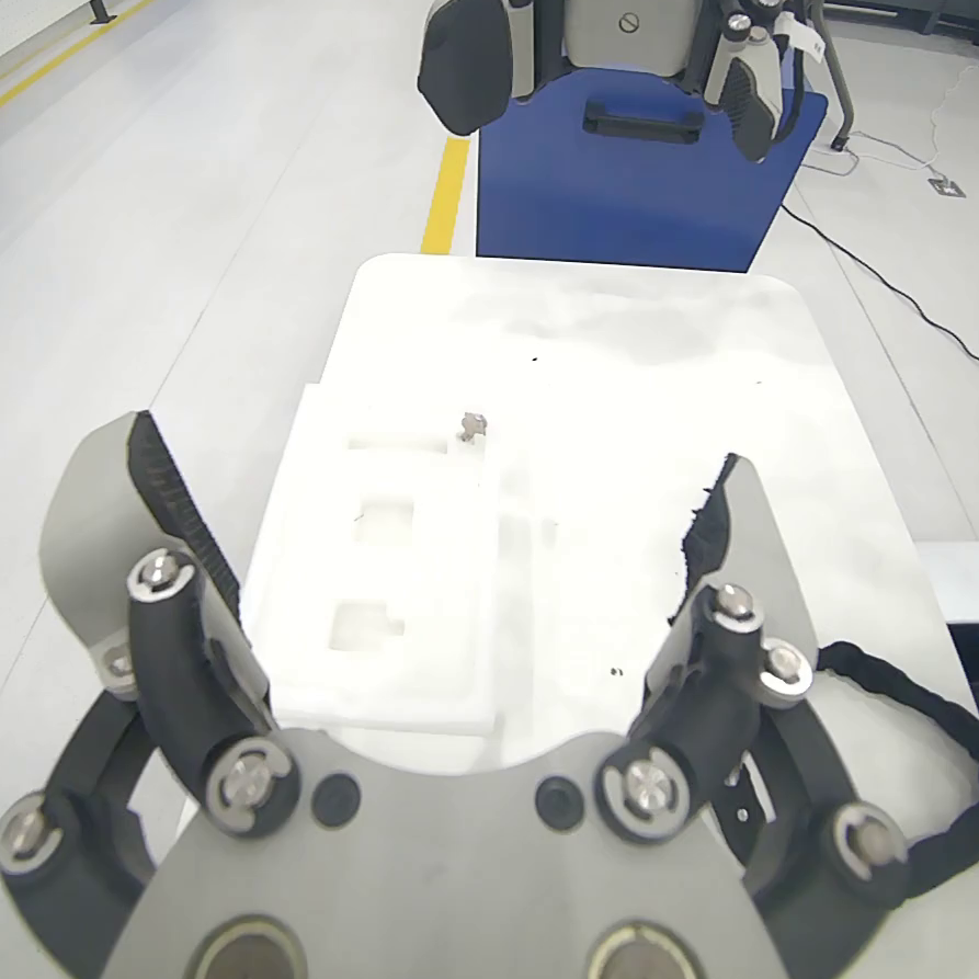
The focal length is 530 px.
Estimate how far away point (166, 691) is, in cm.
6.7
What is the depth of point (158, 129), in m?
2.302
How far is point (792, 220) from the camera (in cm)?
184.1
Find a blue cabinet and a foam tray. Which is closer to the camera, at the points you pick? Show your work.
Blue cabinet: at (636, 182), depth ≈ 68.2 cm
Foam tray: at (393, 611), depth ≈ 41.0 cm
Compare the depths: 41.0 < 68.2
Closer: foam tray
